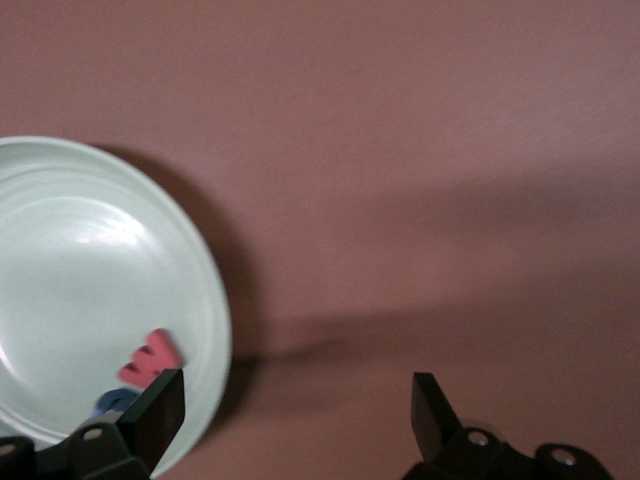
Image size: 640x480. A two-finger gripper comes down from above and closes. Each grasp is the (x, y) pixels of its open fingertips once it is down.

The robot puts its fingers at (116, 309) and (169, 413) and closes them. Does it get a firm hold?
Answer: Yes

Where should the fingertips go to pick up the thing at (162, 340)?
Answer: [[110, 368], [189, 347]]

